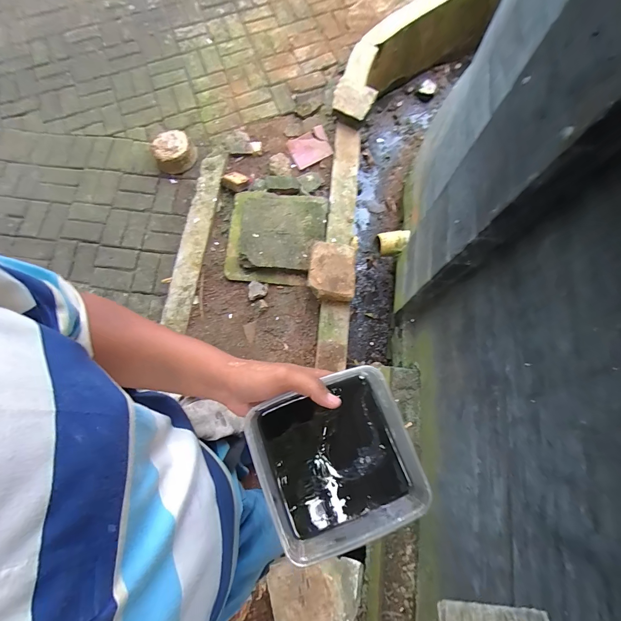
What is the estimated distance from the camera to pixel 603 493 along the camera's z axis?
1.562 ft

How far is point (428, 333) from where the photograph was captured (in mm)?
1304

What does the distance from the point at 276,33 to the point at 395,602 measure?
2919 mm

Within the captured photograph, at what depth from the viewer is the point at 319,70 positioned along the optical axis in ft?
6.56

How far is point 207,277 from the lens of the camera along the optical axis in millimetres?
1506

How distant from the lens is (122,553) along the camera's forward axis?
8.58 inches

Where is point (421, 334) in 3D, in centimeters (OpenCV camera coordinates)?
(46.5, 10.2, 136.4)

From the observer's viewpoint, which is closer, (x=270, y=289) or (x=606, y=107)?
(x=606, y=107)

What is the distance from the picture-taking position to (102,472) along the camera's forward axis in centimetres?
21.5

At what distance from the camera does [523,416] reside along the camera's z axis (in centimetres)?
68.1

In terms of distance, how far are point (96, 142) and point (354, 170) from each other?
1291 mm

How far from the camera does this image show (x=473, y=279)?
96.6 centimetres

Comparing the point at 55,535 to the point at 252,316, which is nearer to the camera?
the point at 55,535

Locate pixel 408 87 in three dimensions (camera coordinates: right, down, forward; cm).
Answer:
(69.8, -158.1, 230.5)

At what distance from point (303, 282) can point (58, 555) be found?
1.37 metres

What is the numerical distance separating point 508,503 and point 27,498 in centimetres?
84.4

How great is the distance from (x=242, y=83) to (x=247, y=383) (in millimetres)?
2052

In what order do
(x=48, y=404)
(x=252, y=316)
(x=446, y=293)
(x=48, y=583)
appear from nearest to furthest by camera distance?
(x=48, y=583), (x=48, y=404), (x=446, y=293), (x=252, y=316)

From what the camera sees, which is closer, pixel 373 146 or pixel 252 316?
pixel 252 316

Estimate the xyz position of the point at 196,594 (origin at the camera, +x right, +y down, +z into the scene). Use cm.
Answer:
(-9.8, 24.4, 27.9)

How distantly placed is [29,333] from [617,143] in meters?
0.81

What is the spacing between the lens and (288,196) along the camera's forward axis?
1.65 m

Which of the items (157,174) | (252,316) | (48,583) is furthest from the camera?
(157,174)
